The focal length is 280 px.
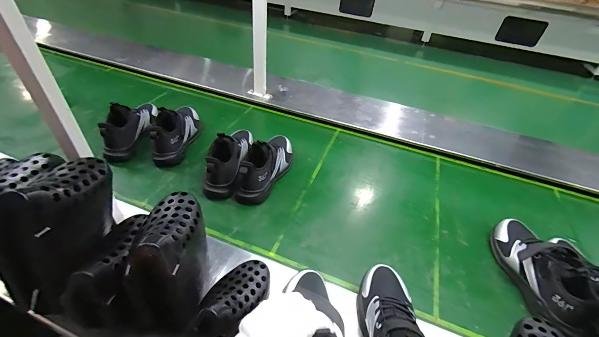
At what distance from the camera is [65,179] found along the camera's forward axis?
0.380m

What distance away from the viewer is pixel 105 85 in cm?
108.8

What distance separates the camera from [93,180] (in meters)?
0.407

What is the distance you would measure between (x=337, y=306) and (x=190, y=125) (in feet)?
2.108

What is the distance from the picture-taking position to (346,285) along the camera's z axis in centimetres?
52.9

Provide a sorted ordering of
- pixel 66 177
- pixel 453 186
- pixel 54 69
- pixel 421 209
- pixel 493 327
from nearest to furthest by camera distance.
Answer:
pixel 66 177 → pixel 493 327 → pixel 421 209 → pixel 453 186 → pixel 54 69

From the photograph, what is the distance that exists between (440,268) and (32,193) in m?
0.700

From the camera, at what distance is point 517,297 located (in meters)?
0.569

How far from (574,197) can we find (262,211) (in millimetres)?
905

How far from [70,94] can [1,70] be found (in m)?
0.291

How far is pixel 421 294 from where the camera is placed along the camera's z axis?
0.546 m

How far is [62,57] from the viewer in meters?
1.108

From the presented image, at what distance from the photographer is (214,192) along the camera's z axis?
0.683m

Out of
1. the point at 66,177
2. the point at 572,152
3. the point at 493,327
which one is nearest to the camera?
the point at 66,177

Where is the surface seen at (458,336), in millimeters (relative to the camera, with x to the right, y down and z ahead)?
(284, 301, 496)

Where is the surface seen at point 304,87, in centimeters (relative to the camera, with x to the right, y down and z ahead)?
(2.0, -34.7, 118.2)

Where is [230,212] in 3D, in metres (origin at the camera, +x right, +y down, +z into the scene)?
(-0.164, 0.105, 0.656)

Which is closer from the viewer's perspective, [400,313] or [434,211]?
[400,313]

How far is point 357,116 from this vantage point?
103.0 cm

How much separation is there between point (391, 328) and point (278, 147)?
50.0 cm

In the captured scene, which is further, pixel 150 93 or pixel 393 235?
pixel 150 93

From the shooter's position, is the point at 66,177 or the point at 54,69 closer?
the point at 66,177

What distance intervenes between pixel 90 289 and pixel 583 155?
1421 mm
